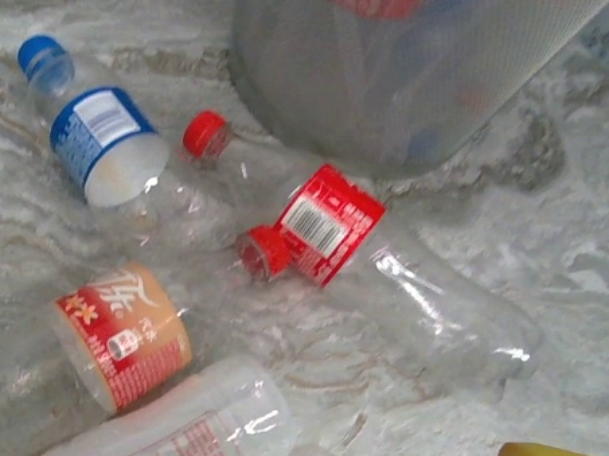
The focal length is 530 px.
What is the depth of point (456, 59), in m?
0.282
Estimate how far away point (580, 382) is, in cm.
35.1
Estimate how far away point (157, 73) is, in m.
0.397
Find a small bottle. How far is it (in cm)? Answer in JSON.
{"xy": [457, 331], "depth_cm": 29.1}
